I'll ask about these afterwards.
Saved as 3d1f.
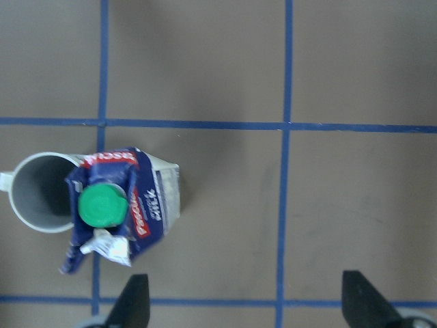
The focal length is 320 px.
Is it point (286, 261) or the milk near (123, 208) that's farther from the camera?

Point (286, 261).

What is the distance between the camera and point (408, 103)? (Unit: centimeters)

42.1cm.

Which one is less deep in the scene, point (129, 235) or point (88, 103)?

Point (129, 235).

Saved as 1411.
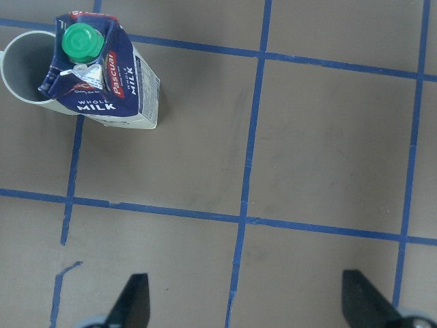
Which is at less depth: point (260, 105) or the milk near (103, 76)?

The milk near (103, 76).

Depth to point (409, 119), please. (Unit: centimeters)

46.5cm.

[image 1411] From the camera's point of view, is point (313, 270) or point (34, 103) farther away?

Point (313, 270).

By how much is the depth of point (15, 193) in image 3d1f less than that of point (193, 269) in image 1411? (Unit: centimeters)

12.5cm.

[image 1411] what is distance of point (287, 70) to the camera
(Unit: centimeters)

45.9cm.

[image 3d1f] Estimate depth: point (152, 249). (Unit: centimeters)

42.1cm.

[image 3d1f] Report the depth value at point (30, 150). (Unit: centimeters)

41.7cm.

